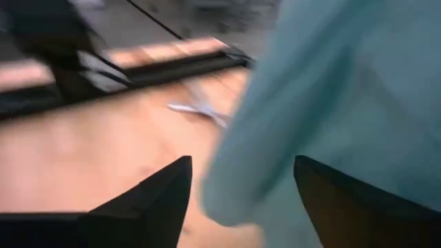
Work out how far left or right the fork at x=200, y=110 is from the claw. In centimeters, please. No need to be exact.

It comes to 5 centimeters to the left.

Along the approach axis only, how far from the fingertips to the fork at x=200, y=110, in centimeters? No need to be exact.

The fork at x=200, y=110: 28 centimeters.

